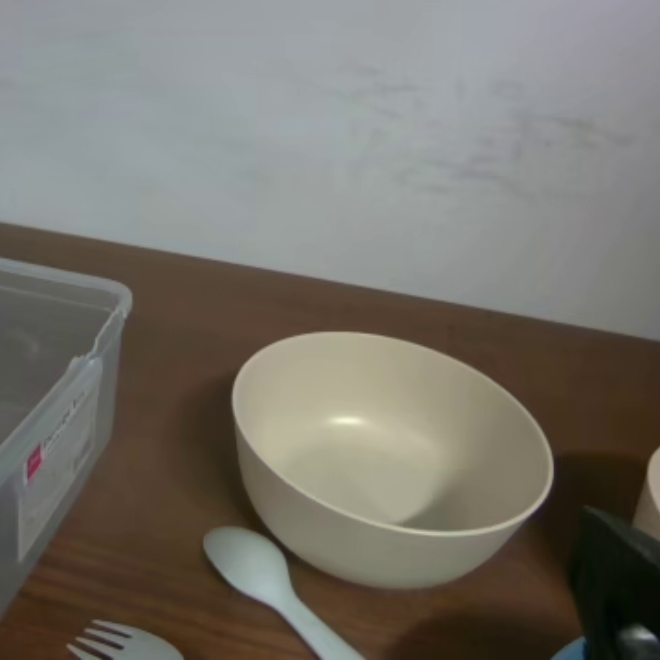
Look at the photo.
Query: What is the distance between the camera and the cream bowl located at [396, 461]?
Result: approx. 37.9 centimetres
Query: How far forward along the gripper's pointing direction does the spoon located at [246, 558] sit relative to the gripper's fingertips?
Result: approx. 14.8 centimetres
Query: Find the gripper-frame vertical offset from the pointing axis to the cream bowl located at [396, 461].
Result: down 16.4 centimetres
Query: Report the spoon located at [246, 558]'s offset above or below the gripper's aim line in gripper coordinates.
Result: down 15.4 centimetres
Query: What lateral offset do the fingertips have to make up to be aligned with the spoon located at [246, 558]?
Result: left 0.3 centimetres
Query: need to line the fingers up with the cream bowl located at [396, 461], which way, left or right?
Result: right
